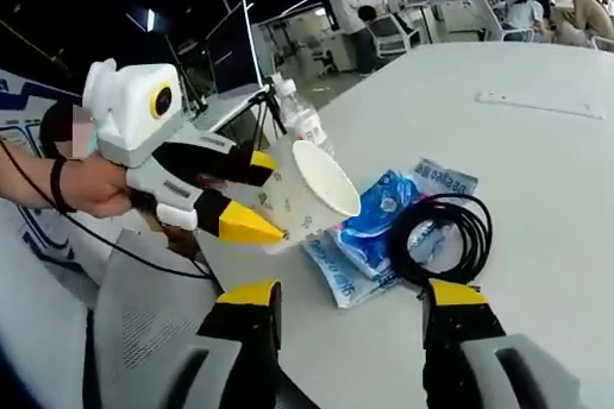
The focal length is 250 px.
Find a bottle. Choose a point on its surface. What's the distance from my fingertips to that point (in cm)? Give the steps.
Where the fingertips would meet: at (365, 273), depth ≈ 12.8 cm
Bottle: at (300, 118), depth ≈ 38.0 cm
Ahead = object depth − fingertip depth = 38.0 − 12.8 = 25.2 cm
Right of the fingertips ≈ -8.0 cm
Down from the fingertips ≈ -13.7 cm
Total distance = √(ahead² + right² + down²) = √(25.2² + (-8.0)² + (-13.7)²) = 29.8 cm
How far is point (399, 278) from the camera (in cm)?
23.4
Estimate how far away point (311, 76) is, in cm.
473.5
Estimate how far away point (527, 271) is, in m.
0.181
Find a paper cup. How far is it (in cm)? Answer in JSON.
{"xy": [307, 196], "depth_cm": 16.5}
